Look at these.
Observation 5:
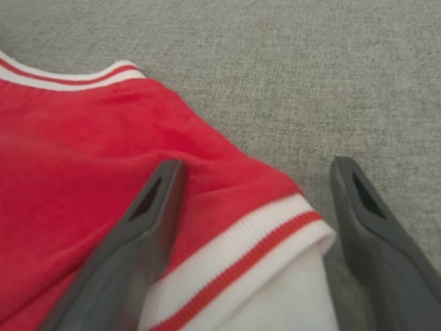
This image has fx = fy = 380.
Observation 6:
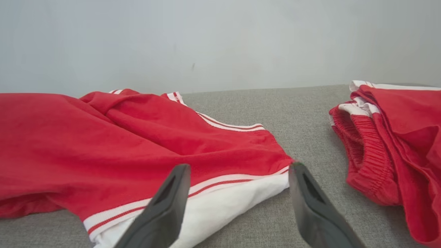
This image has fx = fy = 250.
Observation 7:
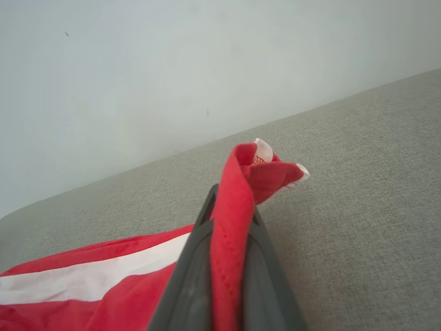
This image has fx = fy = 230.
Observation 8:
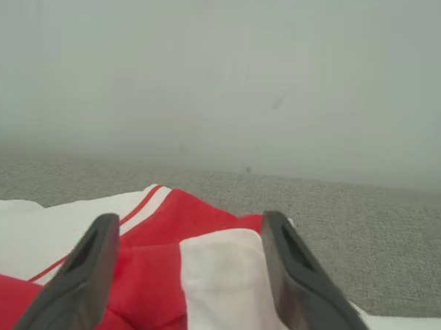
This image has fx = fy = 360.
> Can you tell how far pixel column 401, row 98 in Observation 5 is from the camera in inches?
4.7
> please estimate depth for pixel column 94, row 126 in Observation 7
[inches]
22.4
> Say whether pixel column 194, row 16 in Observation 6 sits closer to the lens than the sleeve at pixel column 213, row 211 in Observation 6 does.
No.
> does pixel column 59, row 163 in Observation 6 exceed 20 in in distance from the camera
No.
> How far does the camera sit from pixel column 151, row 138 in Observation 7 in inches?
22.1
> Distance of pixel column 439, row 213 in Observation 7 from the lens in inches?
5.3
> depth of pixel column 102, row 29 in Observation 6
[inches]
20.7
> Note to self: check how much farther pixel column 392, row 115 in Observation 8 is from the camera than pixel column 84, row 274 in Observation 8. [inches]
11.5
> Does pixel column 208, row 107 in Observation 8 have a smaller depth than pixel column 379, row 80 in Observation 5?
No.
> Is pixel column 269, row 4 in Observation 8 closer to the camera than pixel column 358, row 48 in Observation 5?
No.
